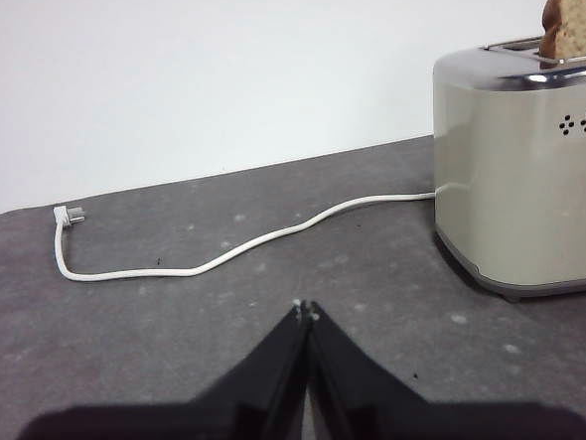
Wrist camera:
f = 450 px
depth at the point at (496, 385) = 28.8 centimetres
the point at (533, 225) depth estimate = 31.5 centimetres
range to the toaster at (527, 166) = 29.9 centimetres
camera-to-point at (412, 155) distance = 70.4 centimetres
